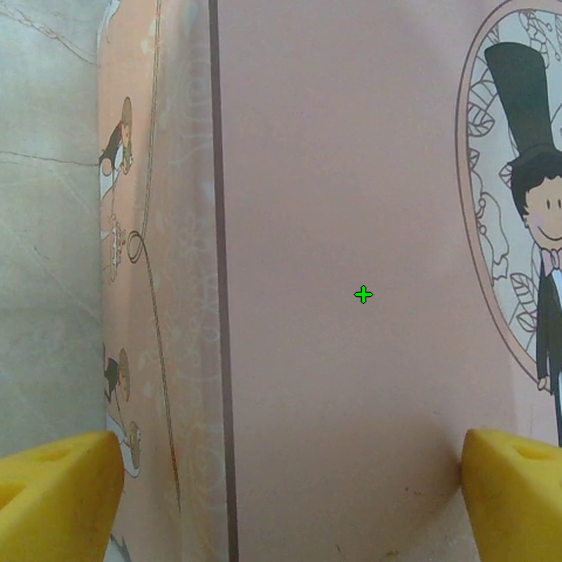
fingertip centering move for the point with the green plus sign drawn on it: 1.3 cm to the right; 3.4 cm up.
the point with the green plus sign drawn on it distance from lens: 8.4 cm.
